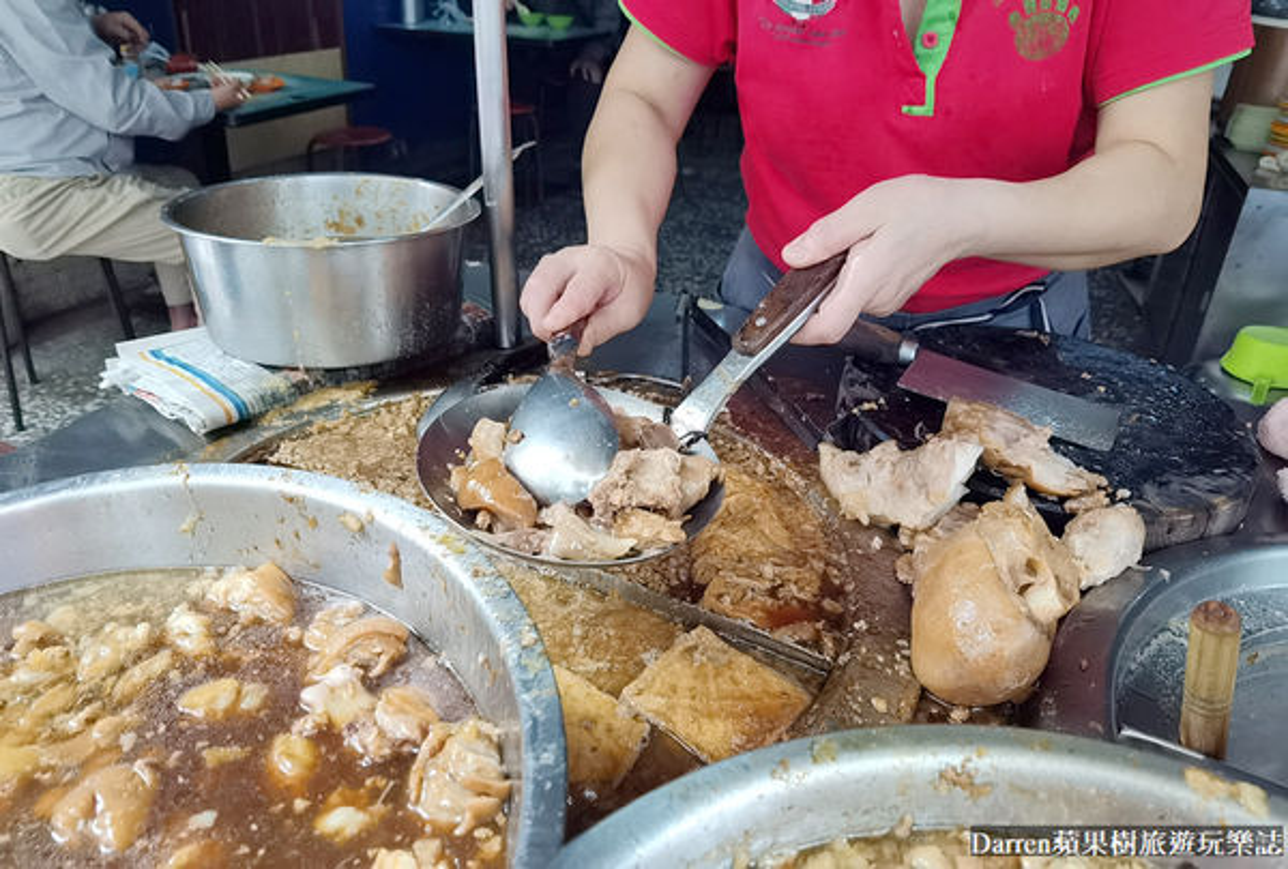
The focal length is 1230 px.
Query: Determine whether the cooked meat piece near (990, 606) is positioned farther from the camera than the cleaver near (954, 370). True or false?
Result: False
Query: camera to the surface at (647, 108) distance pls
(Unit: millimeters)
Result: 1256 millimeters
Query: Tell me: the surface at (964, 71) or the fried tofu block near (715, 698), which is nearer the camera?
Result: The fried tofu block near (715, 698)
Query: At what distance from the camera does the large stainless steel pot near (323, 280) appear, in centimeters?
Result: 104.5 centimeters
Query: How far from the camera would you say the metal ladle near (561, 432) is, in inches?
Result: 35.8 inches
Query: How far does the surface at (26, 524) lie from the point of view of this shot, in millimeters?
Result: 830 millimeters
